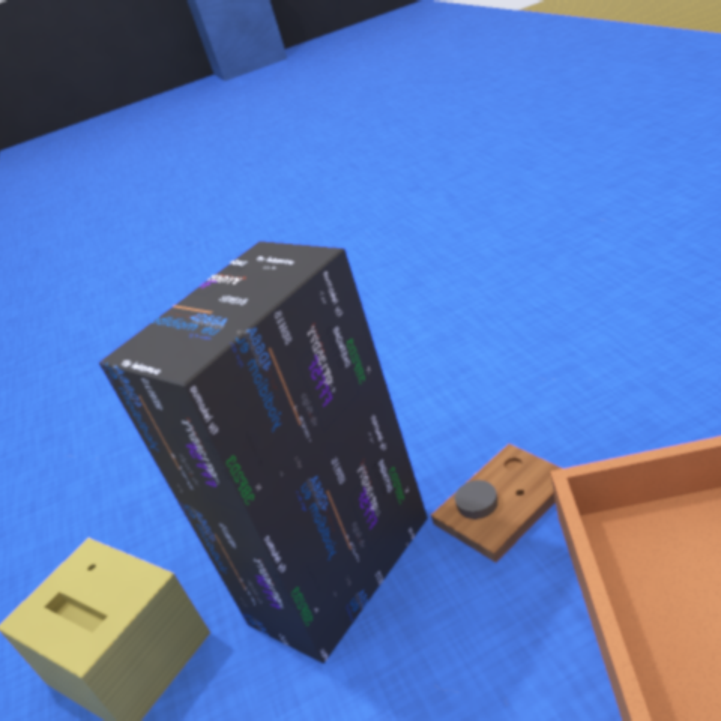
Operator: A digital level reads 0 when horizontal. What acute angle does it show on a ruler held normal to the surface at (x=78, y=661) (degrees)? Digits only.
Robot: 90
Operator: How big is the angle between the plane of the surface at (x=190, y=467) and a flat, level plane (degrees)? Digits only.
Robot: 90
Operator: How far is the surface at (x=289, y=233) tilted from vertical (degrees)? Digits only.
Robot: 90
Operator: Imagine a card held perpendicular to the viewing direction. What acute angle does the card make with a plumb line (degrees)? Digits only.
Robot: 33
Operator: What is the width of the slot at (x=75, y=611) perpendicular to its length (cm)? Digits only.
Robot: 1.0
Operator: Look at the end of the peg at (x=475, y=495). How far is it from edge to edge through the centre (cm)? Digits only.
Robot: 2.3
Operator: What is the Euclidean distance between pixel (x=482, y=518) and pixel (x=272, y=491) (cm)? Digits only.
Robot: 13.5
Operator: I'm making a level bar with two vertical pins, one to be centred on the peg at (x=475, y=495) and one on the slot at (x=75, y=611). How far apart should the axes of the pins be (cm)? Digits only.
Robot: 20.5
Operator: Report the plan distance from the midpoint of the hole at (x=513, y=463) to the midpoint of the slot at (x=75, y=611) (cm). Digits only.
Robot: 23.5
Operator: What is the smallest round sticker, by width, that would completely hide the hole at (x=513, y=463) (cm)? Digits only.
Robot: 1.0
